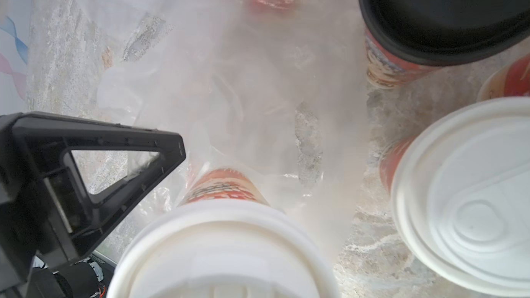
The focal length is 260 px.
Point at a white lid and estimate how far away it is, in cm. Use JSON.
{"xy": [504, 201], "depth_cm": 11.5}
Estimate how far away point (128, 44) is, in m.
0.397
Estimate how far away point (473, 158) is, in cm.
11.8
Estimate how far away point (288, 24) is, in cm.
31.1
